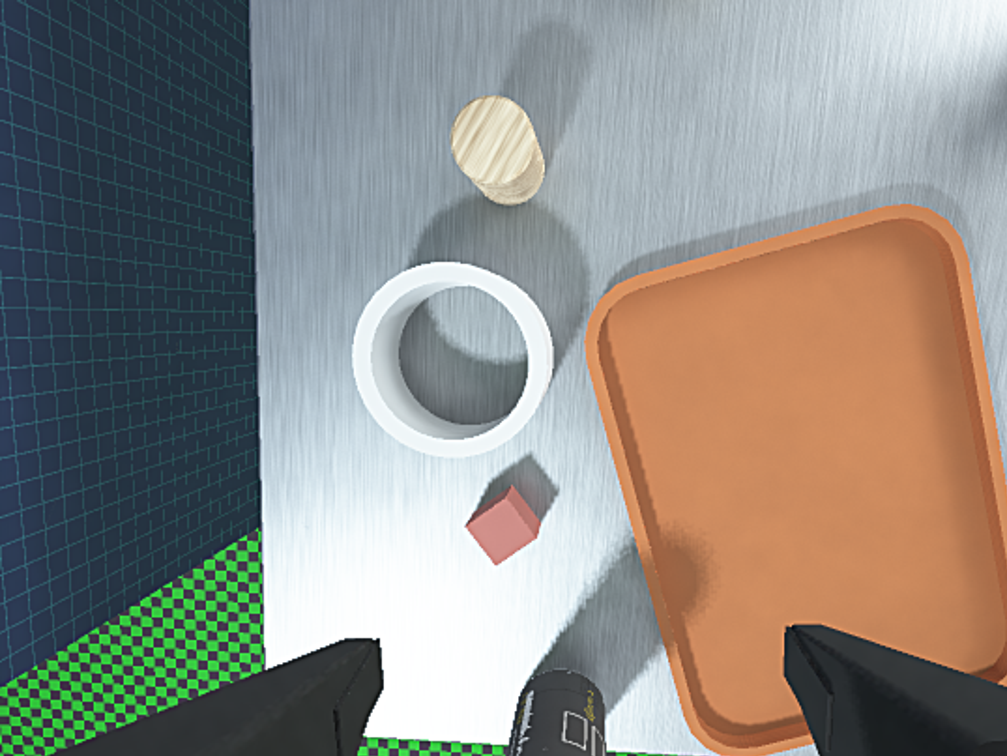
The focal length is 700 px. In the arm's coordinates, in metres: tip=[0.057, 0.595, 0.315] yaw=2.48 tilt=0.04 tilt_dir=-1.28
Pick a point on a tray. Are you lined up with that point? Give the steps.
Tray: pixel (811, 463)
Going straight down, the gripper lands at: (593, 426)
Gap right in the image ≈ 0.120 m
Gap up in the image ≈ -0.023 m
Image right, in the arm's axes = (cos(yaw), sin(yaw)) = (cos(2.48), sin(2.48)) = (-0.789, 0.614)
Image up, in the arm's axes = (-sin(yaw), cos(yaw)) = (-0.614, -0.789)
Move = gap right × image right + gap up × image up = 0.120 × (-0.789, 0.614) + (-0.023) × (-0.614, -0.789) = (-0.081, 0.092) m
New position = tip + move = (0.057, 0.595) + (-0.081, 0.092) = (-0.024, 0.687) m
Distance to move = √((-0.081)² + 0.092²) = 0.123 m
Lined up (within 0.02 m)? 0.123 ≥ 0.02, so no
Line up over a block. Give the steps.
Block: pixel (504, 526)
Going straight down, the gripper lands at: (593, 426)
Gap right in the image ≈ -0.049 m
Gap up in the image ≈ -0.048 m
Image right, in the arm's axes = (cos(yaw), sin(yaw)) = (cos(2.48), sin(2.48)) = (-0.789, 0.614)
Image up, in the arm's axes = (-sin(yaw), cos(yaw)) = (-0.614, -0.789)
Move = gap right × image right + gap up × image up = -0.049 × (-0.789, 0.614) + (-0.048) × (-0.614, -0.789) = (0.068, 0.008) m
New position = tip + move = (0.057, 0.595) + (0.068, 0.008) = (0.125, 0.603) m
Distance to move = √(0.068² + 0.008²) = 0.068 m
Already lined up (within 0.02 m)? 0.068 ≥ 0.02, so no
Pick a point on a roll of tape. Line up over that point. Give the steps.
Roll of tape: pixel (392, 384)
Going straight down, the gripper lands at: (593, 426)
Gap right in the image ≈ -0.104 m
Gap up in the image ≈ 0.028 m
Image right, in the arm's axes = (cos(yaw), sin(yaw)) = (cos(2.48), sin(2.48)) = (-0.789, 0.614)
Image up, in the arm's axes = (-sin(yaw), cos(yaw)) = (-0.614, -0.789)
Move = gap right × image right + gap up × image up = -0.104 × (-0.789, 0.614) + 0.028 × (-0.614, -0.789) = (0.065, -0.086) m
New position = tip + move = (0.057, 0.595) + (0.065, -0.086) = (0.122, 0.509) m
Distance to move = √(0.065² + (-0.086)²) = 0.108 m
Already lined up (within 0.02 m)? 0.108 ≥ 0.02, so no
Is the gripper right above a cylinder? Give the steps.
Cylinder: pixel (498, 148)
Going straight down, the gripper lands at: (593, 426)
Gap right in the image ≈ -0.038 m
Gap up in the image ≈ 0.134 m
Image right, in the arm's axes = (cos(yaw), sin(yaw)) = (cos(2.48), sin(2.48)) = (-0.789, 0.614)
Image up, in the arm's axes = (-sin(yaw), cos(yaw)) = (-0.614, -0.789)
Move = gap right × image right + gap up × image up = -0.038 × (-0.789, 0.614) + 0.134 × (-0.614, -0.789) = (-0.052, -0.129) m
New position = tip + move = (0.057, 0.595) + (-0.052, -0.129) = (0.005, 0.466) m
Distance to move = √((-0.052)² + (-0.129)²) = 0.139 m
Lined up (within 0.02 m)? 0.139 ≥ 0.02, so no
